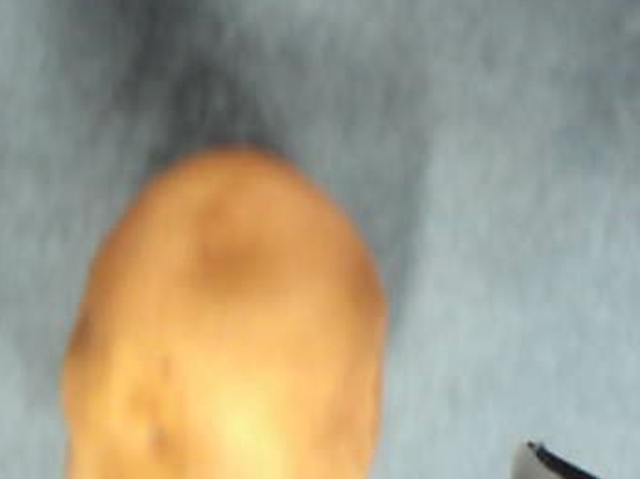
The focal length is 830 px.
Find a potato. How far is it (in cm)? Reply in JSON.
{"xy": [227, 395], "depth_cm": 13.9}
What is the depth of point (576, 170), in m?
0.19
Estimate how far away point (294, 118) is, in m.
0.18
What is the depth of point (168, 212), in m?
0.15
